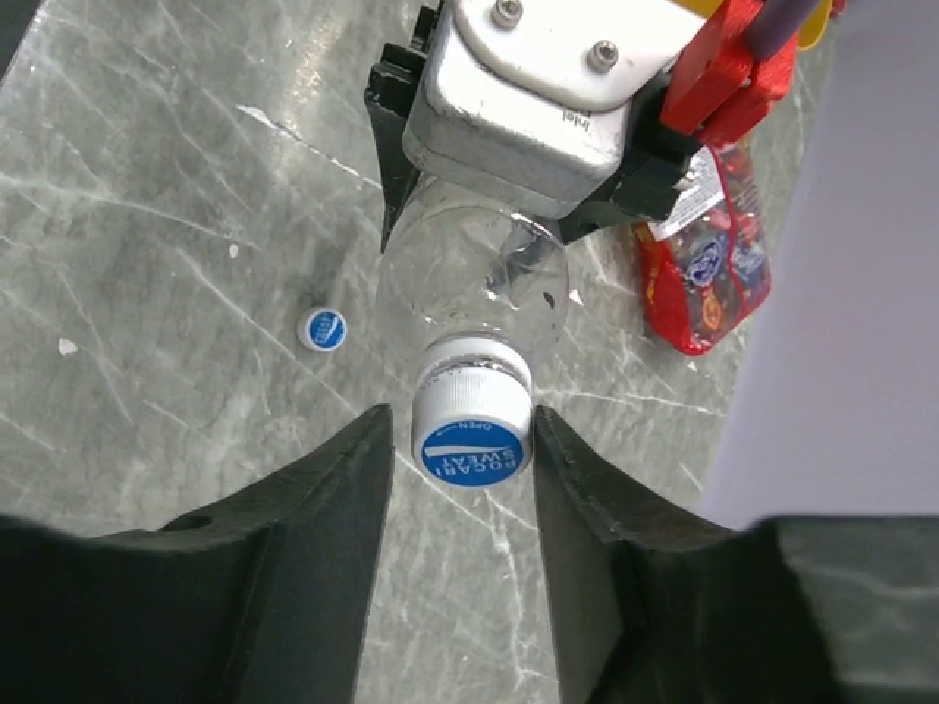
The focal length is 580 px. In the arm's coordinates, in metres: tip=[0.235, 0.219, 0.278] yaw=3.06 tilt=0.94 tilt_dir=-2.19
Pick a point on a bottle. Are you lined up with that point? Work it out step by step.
Bottle: at (471, 301)
Where the gripper would land if lowered vertically: (459, 420)
Gap right in the picture ≈ 0.008 m
Gap up in the picture ≈ 0.030 m
Picture right, in the arm's axes = (cos(yaw), sin(yaw)) = (cos(3.06), sin(3.06)) = (-0.997, 0.082)
Picture up, in the arm's axes = (-sin(yaw), cos(yaw)) = (-0.082, -0.997)
Move = gap right × picture right + gap up × picture up = 0.008 × (-0.997, 0.082) + 0.030 × (-0.082, -0.997) = (-0.010, -0.029) m
New position = tip + move = (0.235, 0.219) + (-0.010, -0.029) = (0.225, 0.190) m
Length of the move = √((-0.010)² + (-0.029)²) = 0.031 m
Lined up (within 0.02 m)? 0.031 ≥ 0.02, so no
